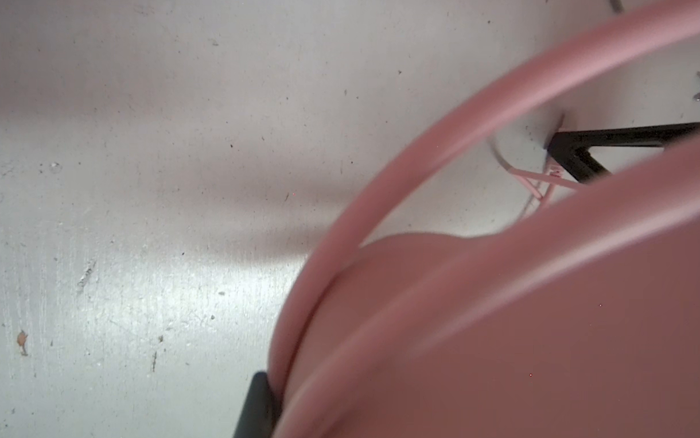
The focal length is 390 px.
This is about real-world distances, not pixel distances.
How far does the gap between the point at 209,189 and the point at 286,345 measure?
0.353 ft

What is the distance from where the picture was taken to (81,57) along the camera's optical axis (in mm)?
125

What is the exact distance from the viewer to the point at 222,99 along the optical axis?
0.161m

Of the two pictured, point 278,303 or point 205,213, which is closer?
point 205,213

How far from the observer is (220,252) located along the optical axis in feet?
0.599

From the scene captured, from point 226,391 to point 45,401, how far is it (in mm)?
86

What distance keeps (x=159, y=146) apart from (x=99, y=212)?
36 mm

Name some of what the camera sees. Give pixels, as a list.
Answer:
- pink headband (500, 90)

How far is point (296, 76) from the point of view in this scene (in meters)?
0.178

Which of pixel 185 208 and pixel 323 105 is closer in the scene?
pixel 185 208

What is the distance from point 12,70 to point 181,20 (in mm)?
64

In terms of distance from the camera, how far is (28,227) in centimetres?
13.1

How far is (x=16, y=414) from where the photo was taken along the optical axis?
14.9 centimetres

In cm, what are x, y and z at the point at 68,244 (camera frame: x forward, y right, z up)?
(14.1, -11.5, -1.0)

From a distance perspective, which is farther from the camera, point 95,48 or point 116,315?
point 116,315

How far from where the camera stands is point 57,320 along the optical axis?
0.148 meters

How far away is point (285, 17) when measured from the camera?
0.167 metres

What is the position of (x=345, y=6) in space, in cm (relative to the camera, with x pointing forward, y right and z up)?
(18.2, -0.3, 9.7)
